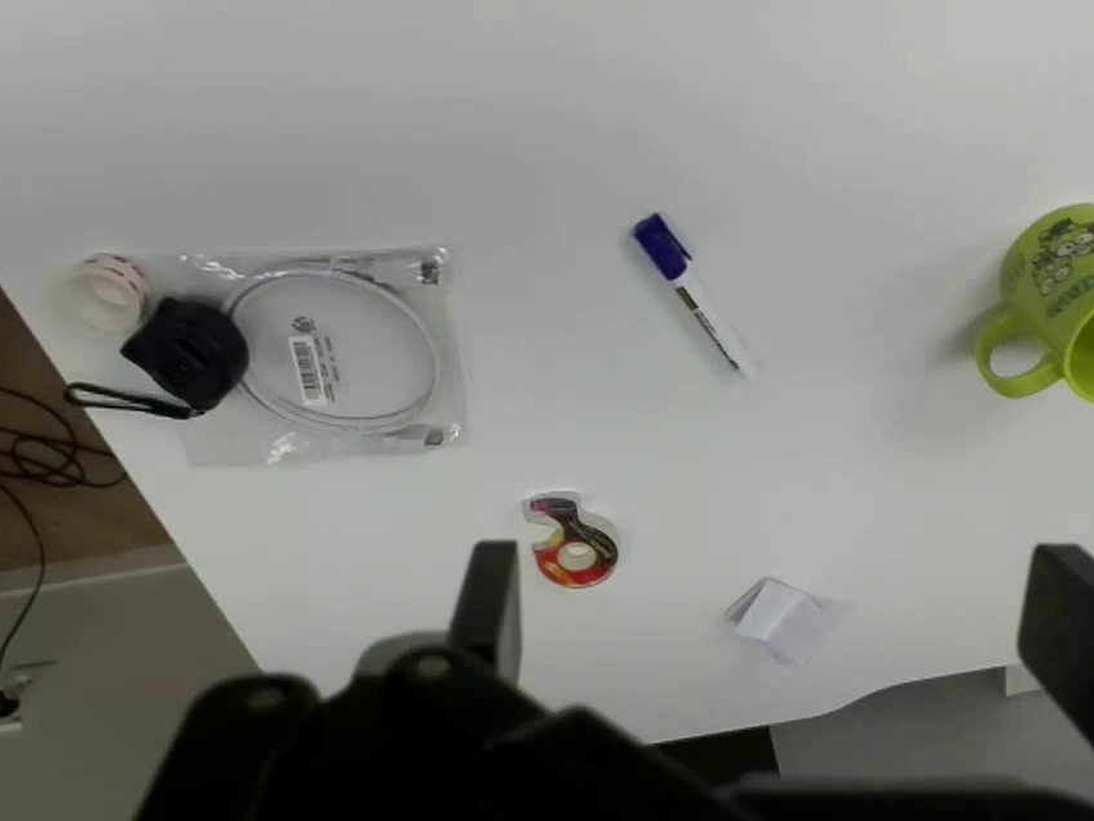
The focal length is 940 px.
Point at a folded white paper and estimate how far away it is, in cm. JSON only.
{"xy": [782, 621], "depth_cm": 79.4}
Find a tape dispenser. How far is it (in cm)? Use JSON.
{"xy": [573, 539], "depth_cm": 71.5}
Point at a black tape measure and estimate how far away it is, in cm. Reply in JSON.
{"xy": [189, 353], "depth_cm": 55.9}
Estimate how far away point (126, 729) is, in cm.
137.6
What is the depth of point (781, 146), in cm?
54.4
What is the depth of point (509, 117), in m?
0.522
